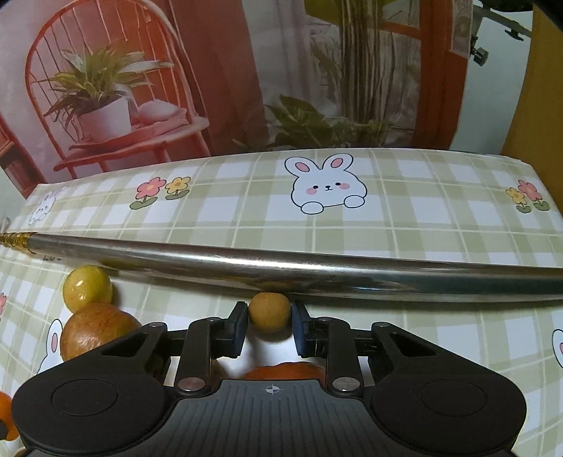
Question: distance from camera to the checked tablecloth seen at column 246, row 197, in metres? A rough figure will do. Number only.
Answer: 0.26

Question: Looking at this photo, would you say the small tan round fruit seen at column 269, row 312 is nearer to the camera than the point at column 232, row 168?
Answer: yep

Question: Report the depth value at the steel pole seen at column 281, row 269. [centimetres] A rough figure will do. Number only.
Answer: 17

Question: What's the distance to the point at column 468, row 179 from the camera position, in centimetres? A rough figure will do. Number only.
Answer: 23

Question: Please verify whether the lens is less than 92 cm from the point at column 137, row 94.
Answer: yep

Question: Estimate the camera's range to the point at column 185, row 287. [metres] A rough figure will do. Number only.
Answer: 0.20

